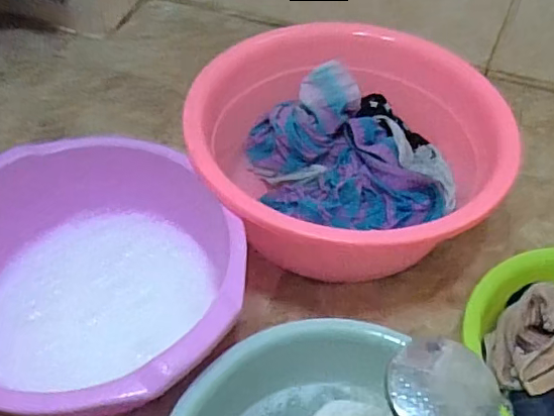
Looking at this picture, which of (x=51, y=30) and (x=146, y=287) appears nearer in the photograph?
(x=146, y=287)

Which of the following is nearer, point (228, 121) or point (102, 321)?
point (102, 321)

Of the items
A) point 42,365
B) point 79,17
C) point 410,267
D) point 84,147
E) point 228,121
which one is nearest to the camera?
point 42,365

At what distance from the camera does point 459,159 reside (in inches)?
35.65

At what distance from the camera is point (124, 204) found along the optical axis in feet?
2.765

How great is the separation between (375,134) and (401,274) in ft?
0.762

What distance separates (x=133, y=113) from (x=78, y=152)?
0.897 ft

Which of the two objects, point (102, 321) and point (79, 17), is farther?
point (79, 17)

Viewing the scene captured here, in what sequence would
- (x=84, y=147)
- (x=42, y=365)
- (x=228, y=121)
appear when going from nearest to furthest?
(x=42, y=365) < (x=84, y=147) < (x=228, y=121)

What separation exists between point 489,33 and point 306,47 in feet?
1.462

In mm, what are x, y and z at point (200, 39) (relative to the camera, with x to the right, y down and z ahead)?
(-161, -353, 1200)

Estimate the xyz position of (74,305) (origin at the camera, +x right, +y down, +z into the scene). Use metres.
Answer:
(-0.271, 0.130, 0.763)

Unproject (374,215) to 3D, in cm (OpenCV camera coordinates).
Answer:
(15.0, 1.2, 87.3)

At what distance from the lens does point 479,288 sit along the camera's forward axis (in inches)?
29.13

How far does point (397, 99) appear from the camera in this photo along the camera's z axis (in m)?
0.982

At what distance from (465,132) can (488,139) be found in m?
0.053

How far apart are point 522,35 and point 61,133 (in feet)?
2.861

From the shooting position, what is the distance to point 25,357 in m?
0.700

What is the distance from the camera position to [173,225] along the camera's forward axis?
0.843 metres

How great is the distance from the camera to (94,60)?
43.87 inches

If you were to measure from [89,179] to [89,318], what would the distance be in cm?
19.4

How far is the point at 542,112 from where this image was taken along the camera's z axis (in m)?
1.112

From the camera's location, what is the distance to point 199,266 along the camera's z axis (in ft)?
2.669
